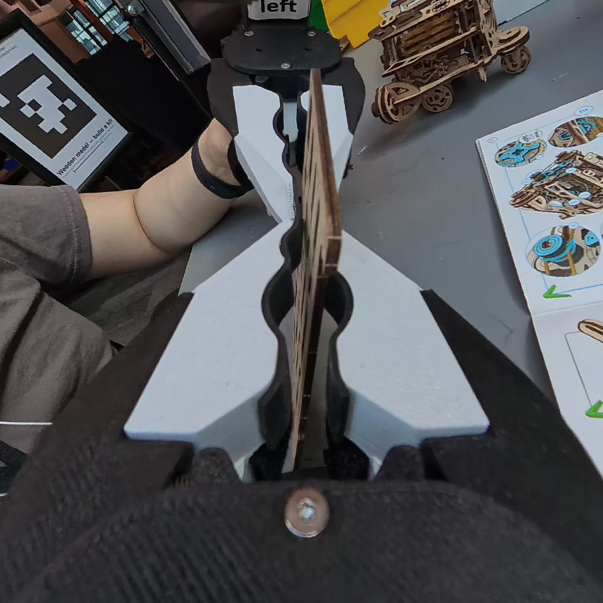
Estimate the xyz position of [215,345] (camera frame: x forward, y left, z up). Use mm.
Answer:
(83, 18, -8)

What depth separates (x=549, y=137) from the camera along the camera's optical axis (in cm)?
21.9

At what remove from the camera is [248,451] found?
0.08 m

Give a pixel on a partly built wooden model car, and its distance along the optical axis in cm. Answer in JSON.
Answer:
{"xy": [441, 53], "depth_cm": 27.3}

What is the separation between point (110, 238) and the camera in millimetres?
431

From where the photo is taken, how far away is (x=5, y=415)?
0.31 metres

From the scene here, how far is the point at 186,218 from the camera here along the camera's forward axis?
410mm

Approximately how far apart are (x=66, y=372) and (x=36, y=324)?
0.06 m

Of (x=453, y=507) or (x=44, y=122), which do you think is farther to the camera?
(x=44, y=122)

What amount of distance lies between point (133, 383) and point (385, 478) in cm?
4.9

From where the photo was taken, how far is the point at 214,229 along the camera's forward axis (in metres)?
0.43

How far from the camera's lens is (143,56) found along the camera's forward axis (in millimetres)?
1296

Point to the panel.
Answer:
(316, 174)

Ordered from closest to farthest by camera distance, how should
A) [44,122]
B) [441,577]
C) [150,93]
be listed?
[441,577] < [44,122] < [150,93]

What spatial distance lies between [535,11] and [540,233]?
282mm

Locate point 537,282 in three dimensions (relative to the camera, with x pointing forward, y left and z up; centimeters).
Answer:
(17.4, -11.3, 1.1)

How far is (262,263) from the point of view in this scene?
0.350 ft

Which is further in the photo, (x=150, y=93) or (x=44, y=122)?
(x=150, y=93)

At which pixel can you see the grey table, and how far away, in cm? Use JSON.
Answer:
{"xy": [422, 193], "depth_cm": 26.3}

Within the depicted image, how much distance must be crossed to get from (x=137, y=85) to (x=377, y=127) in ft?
3.95
